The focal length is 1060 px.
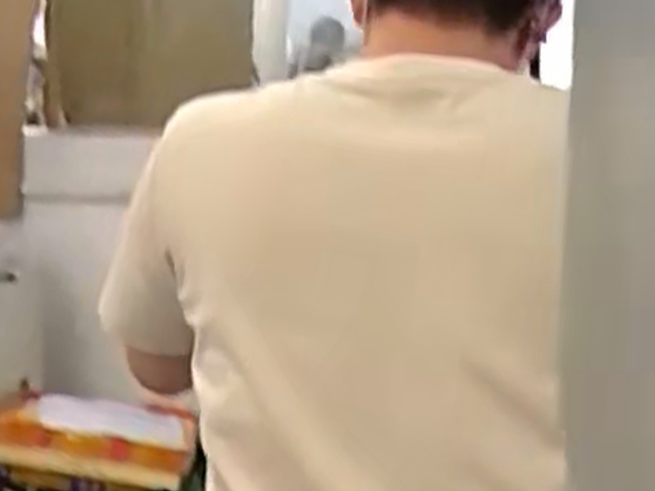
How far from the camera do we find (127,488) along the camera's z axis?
55.14 inches

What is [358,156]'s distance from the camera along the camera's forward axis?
78.5cm

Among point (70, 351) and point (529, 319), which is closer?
point (529, 319)

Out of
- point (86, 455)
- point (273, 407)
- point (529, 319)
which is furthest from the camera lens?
point (86, 455)

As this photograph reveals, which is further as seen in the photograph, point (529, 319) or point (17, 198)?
point (17, 198)

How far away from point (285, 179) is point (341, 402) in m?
0.178

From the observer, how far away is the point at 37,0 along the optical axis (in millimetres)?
1923

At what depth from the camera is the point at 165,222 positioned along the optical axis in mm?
854

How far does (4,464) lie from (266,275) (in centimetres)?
76.0

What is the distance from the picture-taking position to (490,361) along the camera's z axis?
29.18 inches

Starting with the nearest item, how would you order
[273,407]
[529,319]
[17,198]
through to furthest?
[529,319], [273,407], [17,198]

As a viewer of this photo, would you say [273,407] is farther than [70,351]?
No

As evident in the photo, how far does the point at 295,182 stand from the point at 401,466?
0.227 m

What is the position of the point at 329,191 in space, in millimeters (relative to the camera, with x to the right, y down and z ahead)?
(1, -41, 808)

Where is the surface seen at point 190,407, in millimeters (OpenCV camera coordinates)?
(-210, 249, 1622)

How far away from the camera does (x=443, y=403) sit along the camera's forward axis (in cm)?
76.0

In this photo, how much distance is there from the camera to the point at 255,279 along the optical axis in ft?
2.671

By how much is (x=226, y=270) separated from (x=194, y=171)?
0.102 m

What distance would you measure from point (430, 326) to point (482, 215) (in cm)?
8.7

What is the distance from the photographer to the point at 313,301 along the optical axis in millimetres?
791

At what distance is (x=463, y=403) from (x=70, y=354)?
98.0 centimetres

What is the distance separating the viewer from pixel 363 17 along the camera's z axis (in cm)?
92.7

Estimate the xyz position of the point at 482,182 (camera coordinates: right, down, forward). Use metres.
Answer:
(0.104, -0.043, 0.728)
